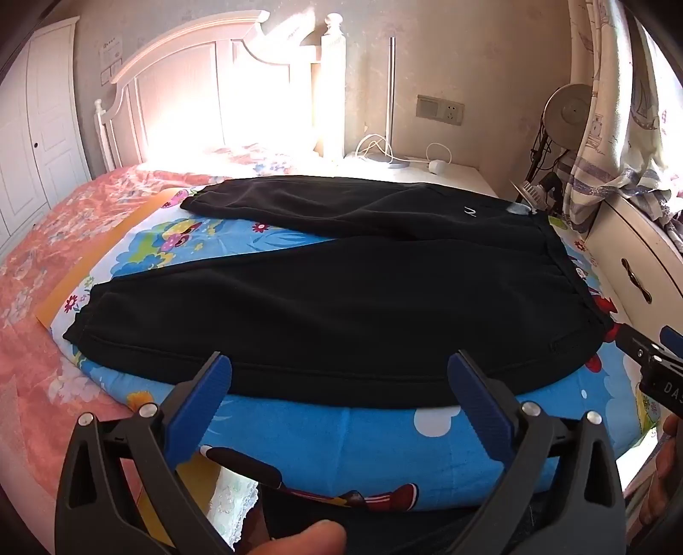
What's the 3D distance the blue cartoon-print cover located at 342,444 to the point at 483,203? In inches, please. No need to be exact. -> 22 inches
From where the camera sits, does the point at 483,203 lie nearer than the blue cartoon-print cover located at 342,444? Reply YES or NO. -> NO
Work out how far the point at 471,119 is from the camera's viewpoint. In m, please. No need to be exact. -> 0.76 meters
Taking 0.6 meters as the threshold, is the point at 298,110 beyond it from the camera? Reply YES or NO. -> YES
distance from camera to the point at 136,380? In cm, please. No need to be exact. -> 23 centimeters
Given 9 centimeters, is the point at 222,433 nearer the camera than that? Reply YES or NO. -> NO
